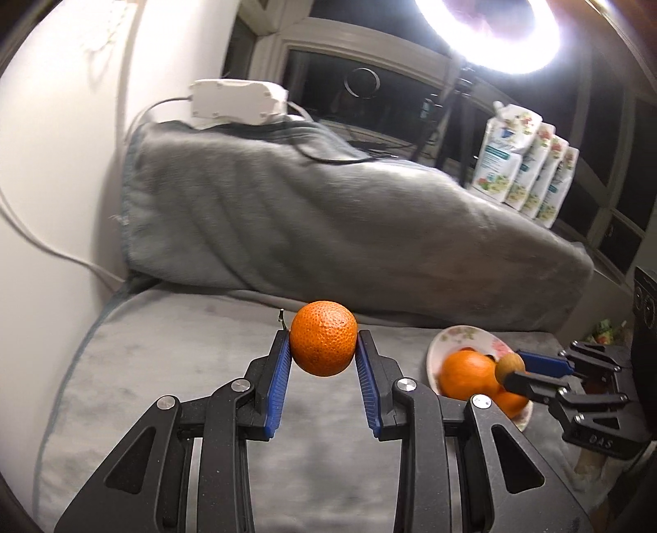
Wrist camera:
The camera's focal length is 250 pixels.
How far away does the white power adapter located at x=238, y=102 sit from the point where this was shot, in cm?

Approx. 22.1 cm

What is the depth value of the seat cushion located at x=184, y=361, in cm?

Approx. 22.5 cm

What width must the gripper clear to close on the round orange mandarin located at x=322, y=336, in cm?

Approx. 3.1 cm

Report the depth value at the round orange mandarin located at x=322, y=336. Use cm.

Approx. 10.5 cm

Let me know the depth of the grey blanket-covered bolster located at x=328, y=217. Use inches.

Approx. 9.8 in

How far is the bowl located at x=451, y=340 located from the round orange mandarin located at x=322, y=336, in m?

Approx. 0.270 m

